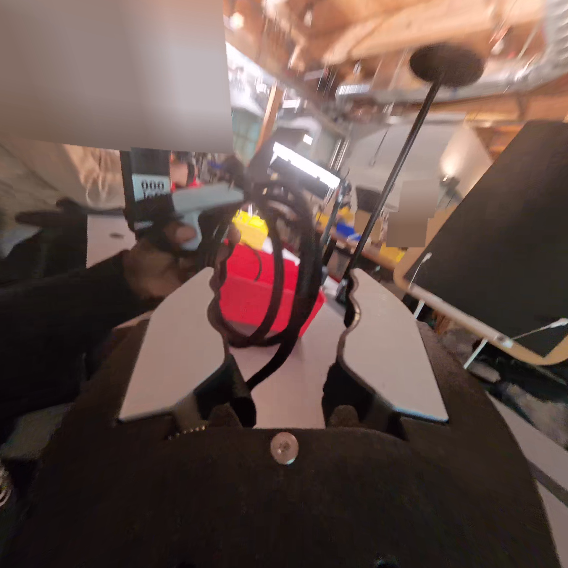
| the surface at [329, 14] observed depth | 357.3 centimeters |
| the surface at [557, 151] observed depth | 48.0 centimeters |
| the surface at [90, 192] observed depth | 74.4 centimeters |
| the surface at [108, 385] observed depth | 6.6 centimeters |
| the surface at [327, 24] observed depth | 379.6 centimeters |
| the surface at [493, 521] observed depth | 4.3 centimeters |
